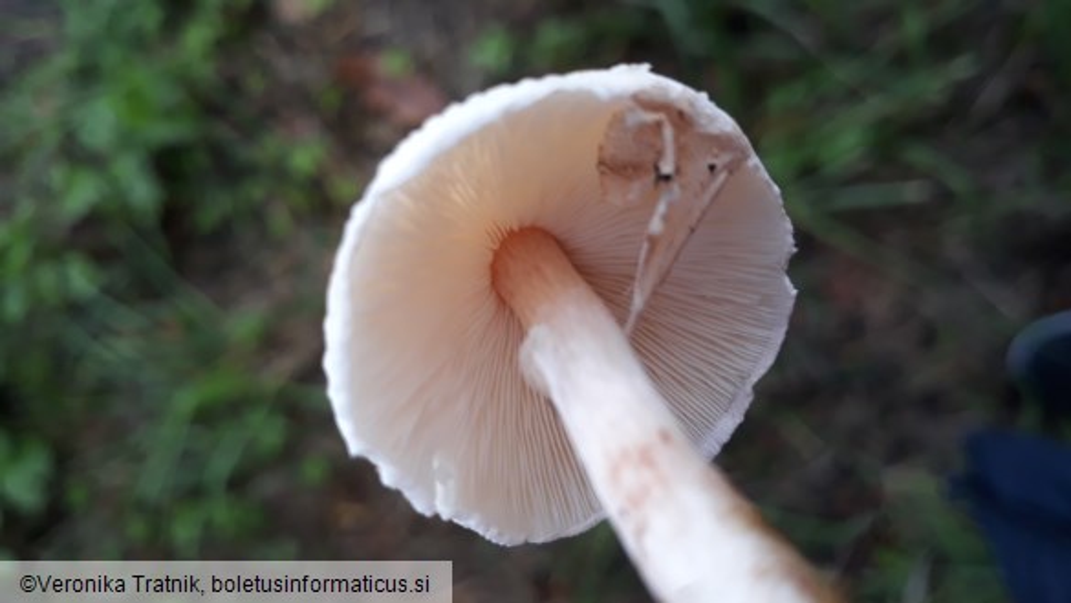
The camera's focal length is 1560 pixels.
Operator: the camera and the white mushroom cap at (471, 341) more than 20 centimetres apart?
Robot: yes
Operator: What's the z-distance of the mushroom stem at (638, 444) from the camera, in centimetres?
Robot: 22.1
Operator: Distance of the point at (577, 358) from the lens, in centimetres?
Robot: 23.2
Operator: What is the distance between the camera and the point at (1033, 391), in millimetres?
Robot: 330
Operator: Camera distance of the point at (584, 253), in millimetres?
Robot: 262
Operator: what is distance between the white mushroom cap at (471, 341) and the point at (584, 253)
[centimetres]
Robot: 2.4
